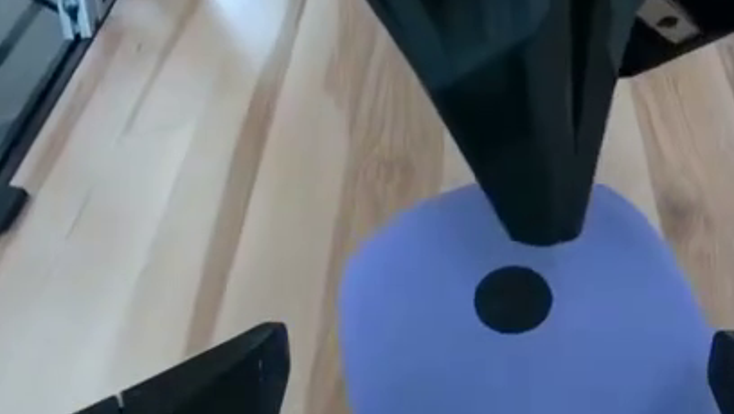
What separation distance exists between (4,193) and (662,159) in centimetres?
31.7

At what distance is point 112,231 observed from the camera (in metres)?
0.29

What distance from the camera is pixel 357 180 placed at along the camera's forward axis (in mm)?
272

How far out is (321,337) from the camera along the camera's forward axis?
0.23 meters

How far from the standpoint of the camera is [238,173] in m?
0.29

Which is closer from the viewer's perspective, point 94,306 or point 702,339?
point 702,339

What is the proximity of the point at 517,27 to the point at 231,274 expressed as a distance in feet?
0.60

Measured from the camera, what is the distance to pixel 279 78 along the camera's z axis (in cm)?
33.5

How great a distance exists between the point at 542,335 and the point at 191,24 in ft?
1.13

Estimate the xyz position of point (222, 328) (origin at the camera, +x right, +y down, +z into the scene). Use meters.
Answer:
(-0.057, 0.049, 0.240)

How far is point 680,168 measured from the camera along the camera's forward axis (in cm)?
22.9

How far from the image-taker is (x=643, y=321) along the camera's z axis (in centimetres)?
11.1

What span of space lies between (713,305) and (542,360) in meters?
0.12

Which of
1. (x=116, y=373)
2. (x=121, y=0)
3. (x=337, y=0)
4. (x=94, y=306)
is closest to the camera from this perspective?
(x=116, y=373)

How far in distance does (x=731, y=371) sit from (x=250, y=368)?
3.15 inches

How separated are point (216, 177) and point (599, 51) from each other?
21.8 cm

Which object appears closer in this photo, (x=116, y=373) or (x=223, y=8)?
(x=116, y=373)

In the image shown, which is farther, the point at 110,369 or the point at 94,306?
the point at 94,306

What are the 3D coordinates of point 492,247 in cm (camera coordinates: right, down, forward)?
(2.7, 0.9, 12.2)

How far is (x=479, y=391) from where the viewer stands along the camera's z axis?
0.11 m

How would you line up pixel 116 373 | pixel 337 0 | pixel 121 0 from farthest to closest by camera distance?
1. pixel 121 0
2. pixel 337 0
3. pixel 116 373

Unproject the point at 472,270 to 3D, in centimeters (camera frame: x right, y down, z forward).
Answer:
(2.2, 1.3, 11.9)

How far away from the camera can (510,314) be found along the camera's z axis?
11.3 cm
